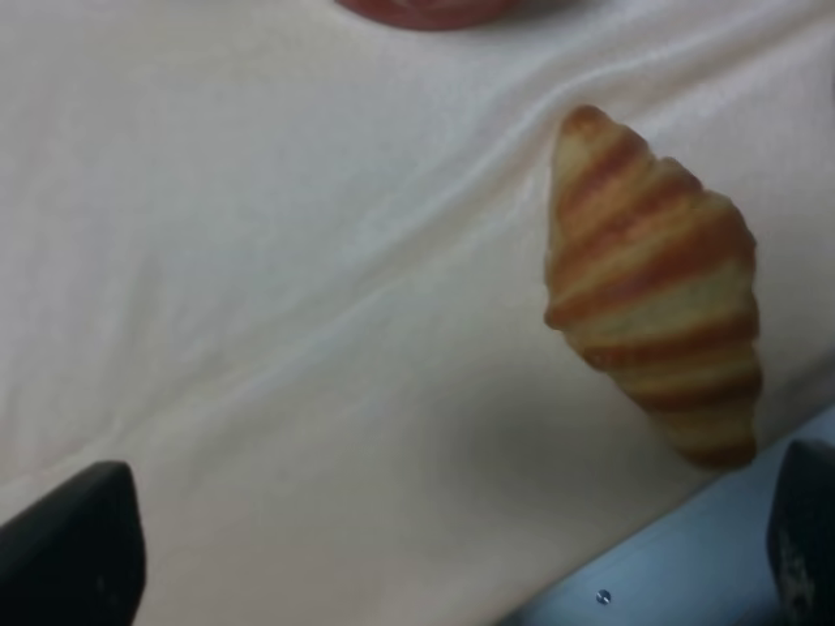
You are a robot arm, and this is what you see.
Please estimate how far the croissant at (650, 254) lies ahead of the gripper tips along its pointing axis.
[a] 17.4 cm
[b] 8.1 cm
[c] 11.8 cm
a
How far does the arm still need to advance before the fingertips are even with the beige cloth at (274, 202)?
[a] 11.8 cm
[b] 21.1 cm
b
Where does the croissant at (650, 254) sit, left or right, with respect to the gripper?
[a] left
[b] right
b
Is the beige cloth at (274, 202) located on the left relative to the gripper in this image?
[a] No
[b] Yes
b
